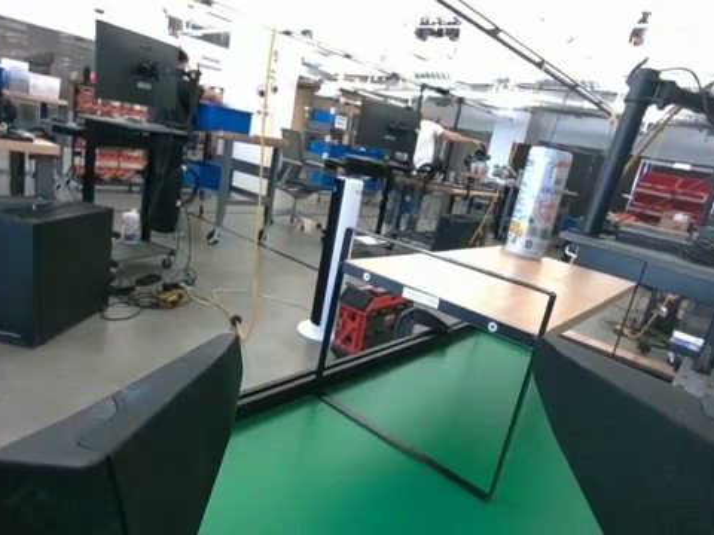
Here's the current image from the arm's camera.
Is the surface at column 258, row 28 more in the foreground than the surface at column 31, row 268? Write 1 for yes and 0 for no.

0

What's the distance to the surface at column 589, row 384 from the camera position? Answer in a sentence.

I'd say 8.7 centimeters.

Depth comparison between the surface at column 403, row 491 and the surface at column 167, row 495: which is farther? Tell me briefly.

Looks like the surface at column 403, row 491.

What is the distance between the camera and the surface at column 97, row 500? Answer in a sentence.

I'd say 5.3 centimeters.

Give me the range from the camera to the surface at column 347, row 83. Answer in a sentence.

It's roughly 507.1 centimeters from the lens.

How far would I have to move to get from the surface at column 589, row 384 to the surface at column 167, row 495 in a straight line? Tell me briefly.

7.3 centimeters or so.

